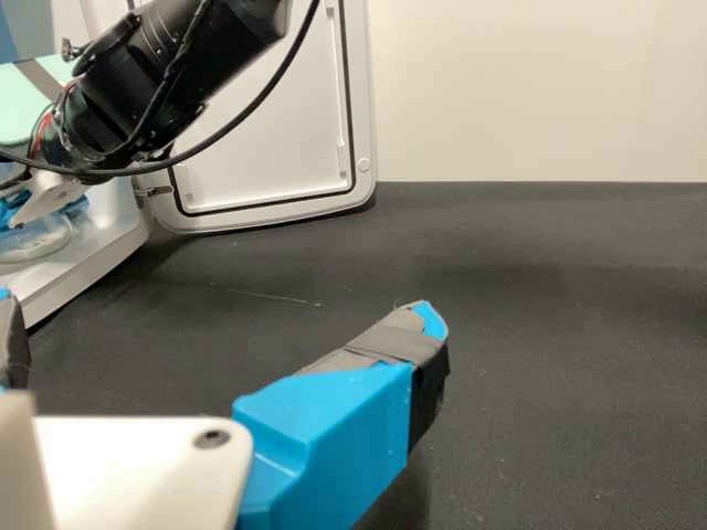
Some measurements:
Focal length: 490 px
Report the point-to-point distance between the spot seen at <34, 237> and the open door seen at <276, 109>. (in millimetres) Roughly is fine. Don't use digits. two hundred ninety-seven millimetres
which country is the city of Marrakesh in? Marrakesh is in Morocco.
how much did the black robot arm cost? The photo doesn't show a price, so I can't tell what the arm cost.
Along the viewing direction, how far away is point <523, 288>? (in millimetres) Roughly is fine. Don't use digits. four hundred twenty-three millimetres
So how far is point <445, 69> from point <361, 81>? (in millimetres) Roughly is fine. Don't use digits. one hundred fifty-eight millimetres
is the camera less than 300 millimetres away from the spot seen at <34, 237> nope
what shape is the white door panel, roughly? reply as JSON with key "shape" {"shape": "rounded rectangle"}
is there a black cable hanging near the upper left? Yes, there is.
